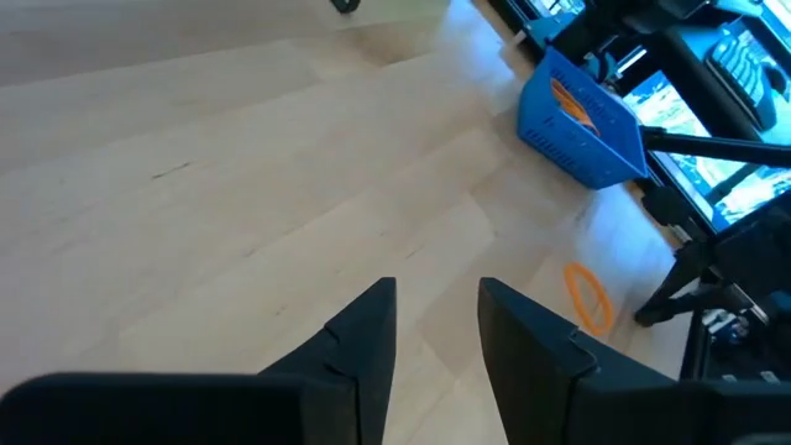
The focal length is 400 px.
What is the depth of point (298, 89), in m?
0.306
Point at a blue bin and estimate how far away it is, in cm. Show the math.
Pixel: (602, 160)
Opposite edges: (525, 85), (646, 174)
Size in pixels = sqrt((646 - 525)^2 + (174 - 85)^2) = 150 px
Physical size: about 16.6 cm
Distance from the camera = focal length * physical size / size in pixels = 400 * 16.6 / 150 = 44.3 cm
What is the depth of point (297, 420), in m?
0.036
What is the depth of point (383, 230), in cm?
28.9
